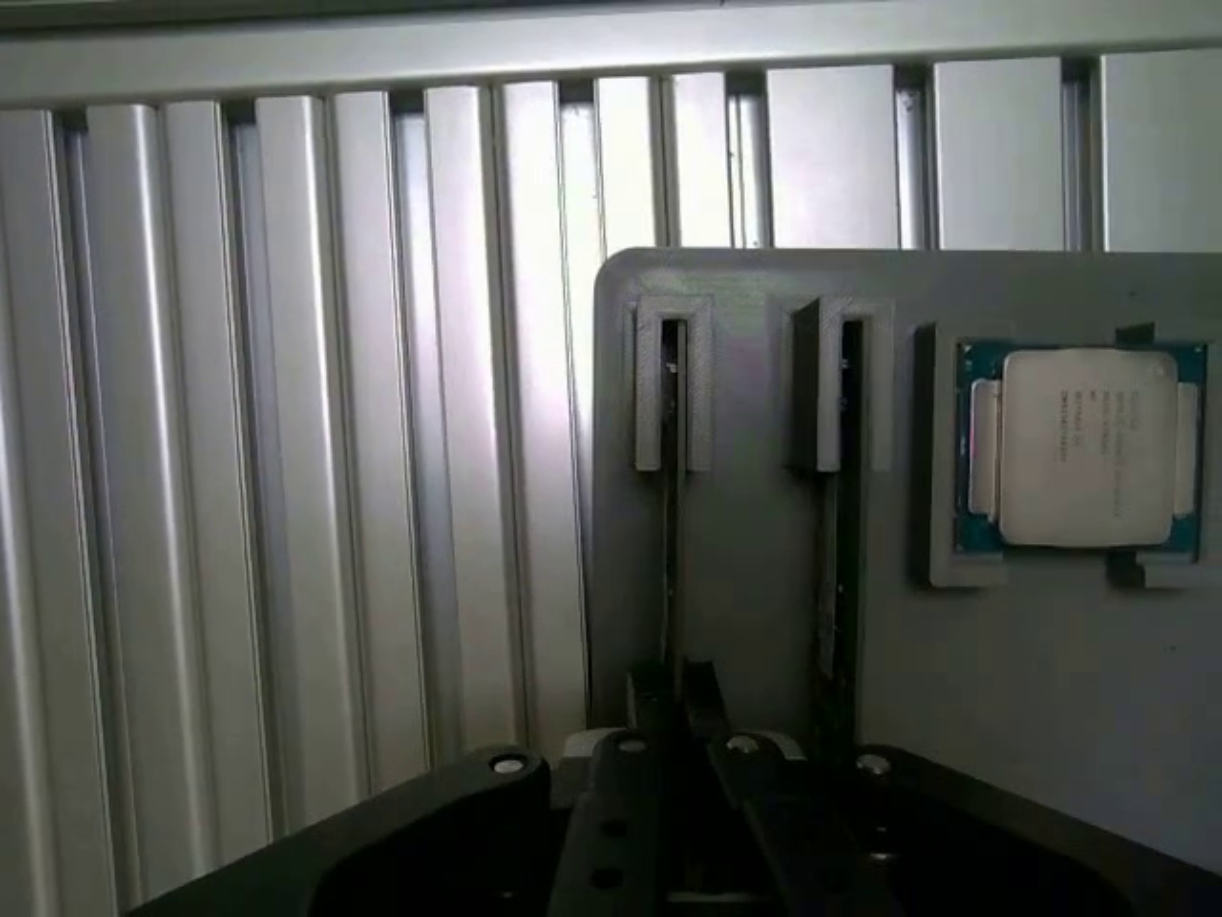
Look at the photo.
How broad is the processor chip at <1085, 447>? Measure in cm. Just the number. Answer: 3.9
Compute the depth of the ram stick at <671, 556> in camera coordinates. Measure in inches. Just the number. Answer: 6.8
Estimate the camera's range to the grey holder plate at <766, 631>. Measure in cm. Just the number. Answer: 17.6
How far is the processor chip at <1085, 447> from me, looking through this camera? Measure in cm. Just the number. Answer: 16.0
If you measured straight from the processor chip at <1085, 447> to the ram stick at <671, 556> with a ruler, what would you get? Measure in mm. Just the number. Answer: 93
